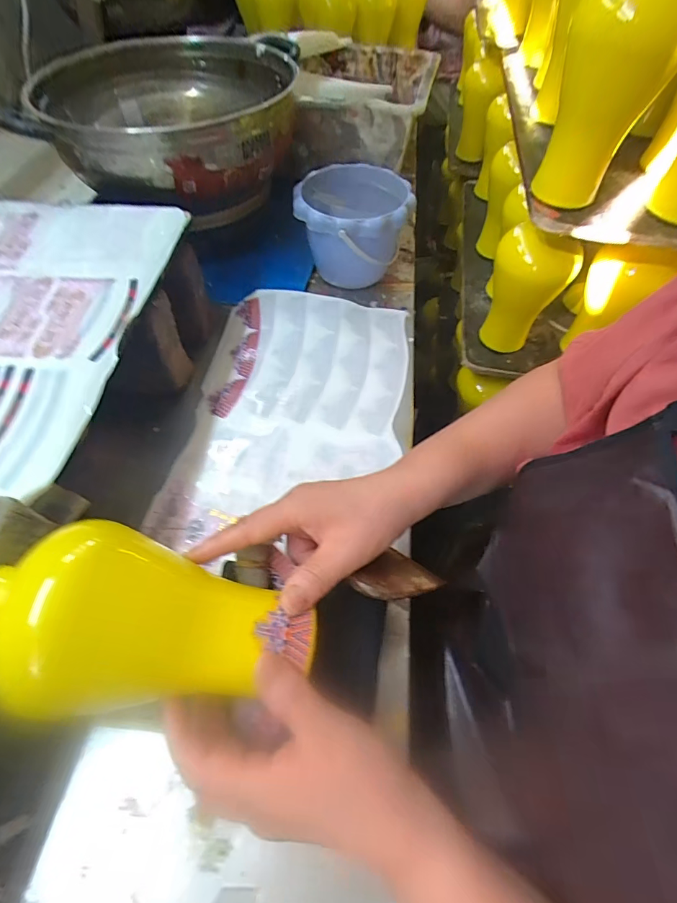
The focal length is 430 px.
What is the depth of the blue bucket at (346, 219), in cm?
61.9
